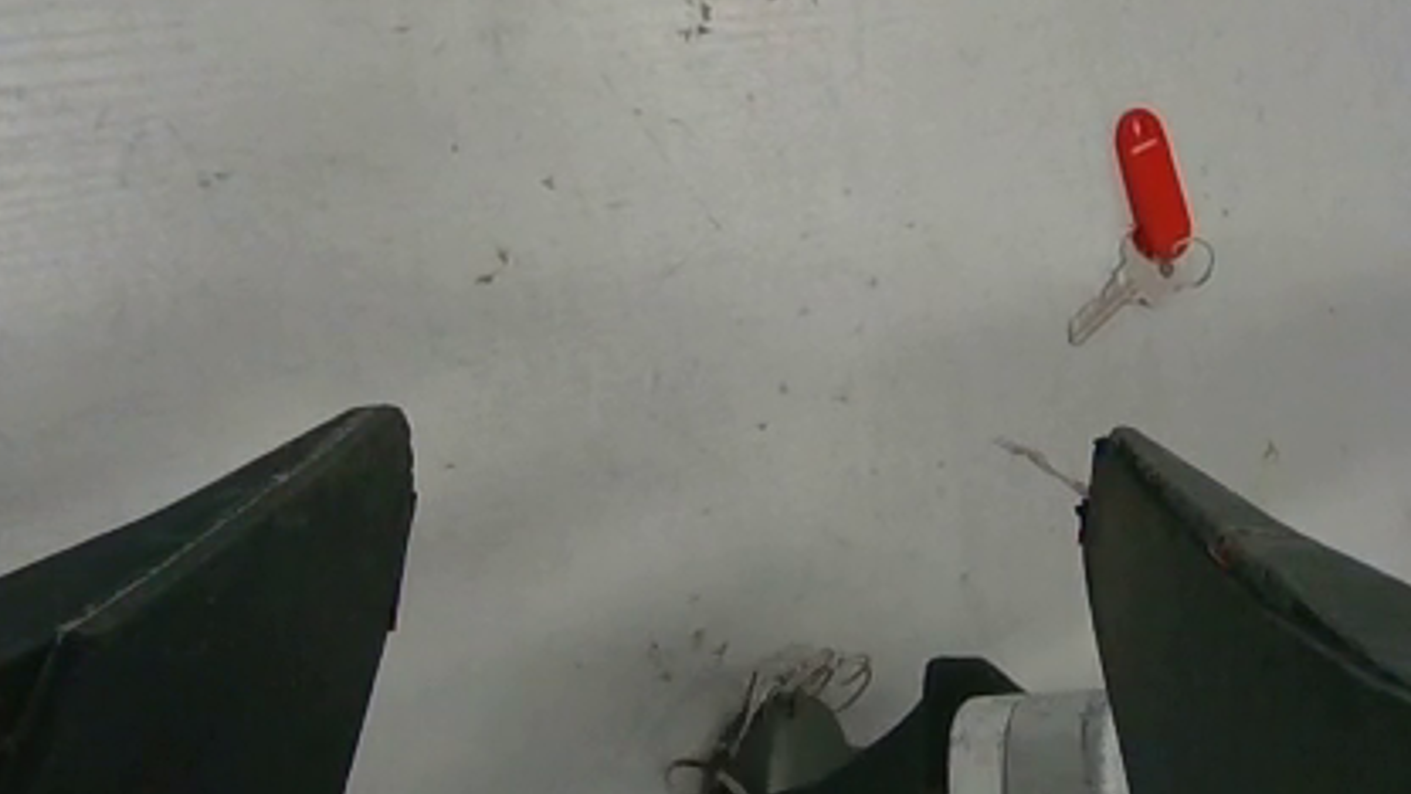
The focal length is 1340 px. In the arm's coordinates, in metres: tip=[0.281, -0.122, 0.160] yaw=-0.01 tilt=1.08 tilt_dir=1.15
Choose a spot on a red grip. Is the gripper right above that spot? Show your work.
Red grip: at (1144, 150)
Where the gripper would land: (325, 407)
Offset right in the image ≈ 0.247 m
Offset up in the image ≈ 0.077 m
Image right, in the arm's axes = (cos(yaw), sin(yaw)) = (cos(-0.01), sin(-0.01)) = (1.000, -0.010)
Image up, in the arm's axes = (-sin(yaw), cos(yaw)) = (0.010, 1.000)
Move = offset right · image right + offset up · image up = 0.247 · (1.000, -0.010) + 0.077 · (0.010, 1.000) = (0.248, 0.075) m
Goal = tip + move = (0.281, -0.122) + (0.248, 0.075) = (0.529, -0.047) m
Distance to move = √(0.248² + 0.075²) = 0.259 m
Lined up (within 0.02 m)? 0.259 ≥ 0.02, so no
